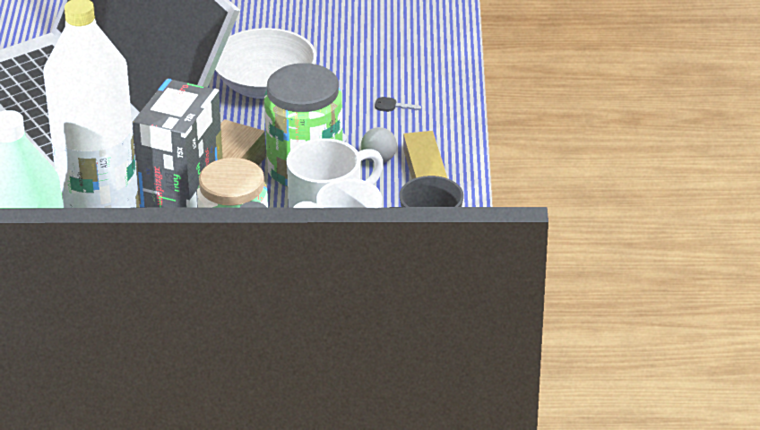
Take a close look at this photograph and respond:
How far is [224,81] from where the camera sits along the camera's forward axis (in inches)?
106.53

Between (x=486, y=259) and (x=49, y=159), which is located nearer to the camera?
(x=486, y=259)

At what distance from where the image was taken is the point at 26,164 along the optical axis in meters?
2.17

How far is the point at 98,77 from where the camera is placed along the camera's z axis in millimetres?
2333

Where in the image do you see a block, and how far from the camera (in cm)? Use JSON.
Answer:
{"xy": [423, 154], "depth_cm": 259.5}

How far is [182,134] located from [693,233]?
1.63 metres

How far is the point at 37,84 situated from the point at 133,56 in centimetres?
13.4

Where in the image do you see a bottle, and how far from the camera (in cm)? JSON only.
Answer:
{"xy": [90, 116], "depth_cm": 235.2}

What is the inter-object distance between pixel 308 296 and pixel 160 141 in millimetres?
624

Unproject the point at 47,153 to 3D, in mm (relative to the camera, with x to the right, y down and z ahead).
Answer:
(-392, -72, 2618)

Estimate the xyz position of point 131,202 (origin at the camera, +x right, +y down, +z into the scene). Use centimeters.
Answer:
(-27.5, -1.3, 245.2)

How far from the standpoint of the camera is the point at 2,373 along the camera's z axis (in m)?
1.90

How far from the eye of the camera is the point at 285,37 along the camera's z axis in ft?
9.09

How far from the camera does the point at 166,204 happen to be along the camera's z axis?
2478mm

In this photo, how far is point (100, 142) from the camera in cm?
237.6

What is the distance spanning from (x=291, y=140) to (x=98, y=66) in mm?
288

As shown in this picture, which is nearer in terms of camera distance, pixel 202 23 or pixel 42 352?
pixel 42 352

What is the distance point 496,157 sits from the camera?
4.03 metres

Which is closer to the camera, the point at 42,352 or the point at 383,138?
the point at 42,352
